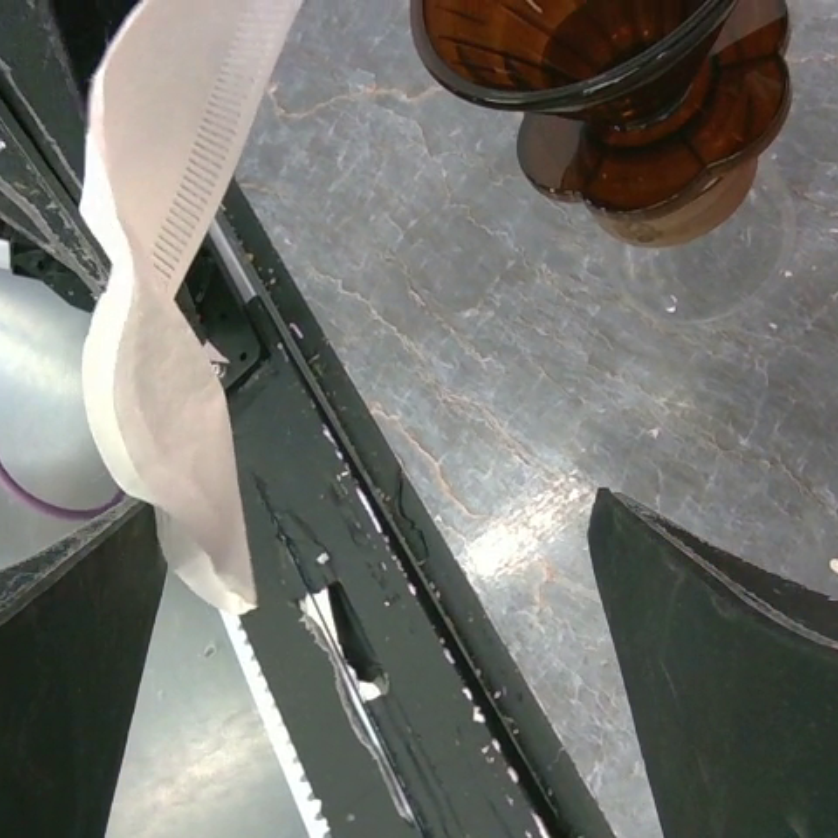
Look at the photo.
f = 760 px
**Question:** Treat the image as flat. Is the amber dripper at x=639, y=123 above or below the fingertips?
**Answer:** Above

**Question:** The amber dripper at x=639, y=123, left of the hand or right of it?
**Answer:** Right

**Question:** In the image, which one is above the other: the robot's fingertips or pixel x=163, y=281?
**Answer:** Pixel x=163, y=281

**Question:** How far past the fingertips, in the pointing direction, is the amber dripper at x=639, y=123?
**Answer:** ~0.157 m

